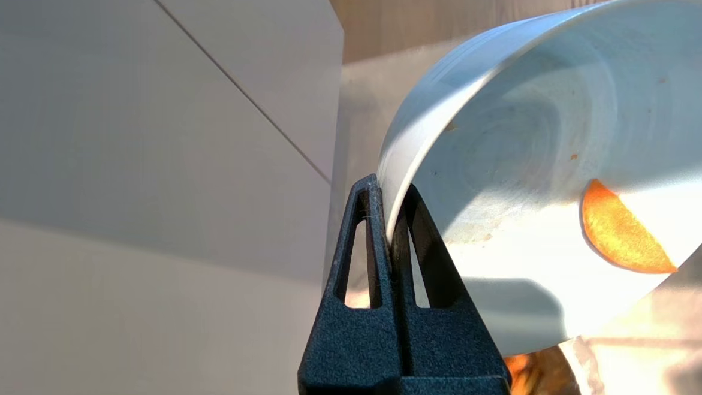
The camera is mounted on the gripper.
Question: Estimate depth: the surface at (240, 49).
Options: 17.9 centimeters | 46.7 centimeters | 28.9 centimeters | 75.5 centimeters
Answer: 46.7 centimeters

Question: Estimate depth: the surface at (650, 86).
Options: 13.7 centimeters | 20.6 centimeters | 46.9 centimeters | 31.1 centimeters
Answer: 13.7 centimeters

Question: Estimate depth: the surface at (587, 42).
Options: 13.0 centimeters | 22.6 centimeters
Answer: 13.0 centimeters

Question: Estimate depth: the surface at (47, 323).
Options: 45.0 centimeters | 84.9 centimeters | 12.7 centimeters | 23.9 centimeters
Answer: 23.9 centimeters

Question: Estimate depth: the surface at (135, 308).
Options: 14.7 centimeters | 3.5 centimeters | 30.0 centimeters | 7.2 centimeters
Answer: 30.0 centimeters

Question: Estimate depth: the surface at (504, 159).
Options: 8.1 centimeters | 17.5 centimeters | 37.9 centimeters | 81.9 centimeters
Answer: 17.5 centimeters

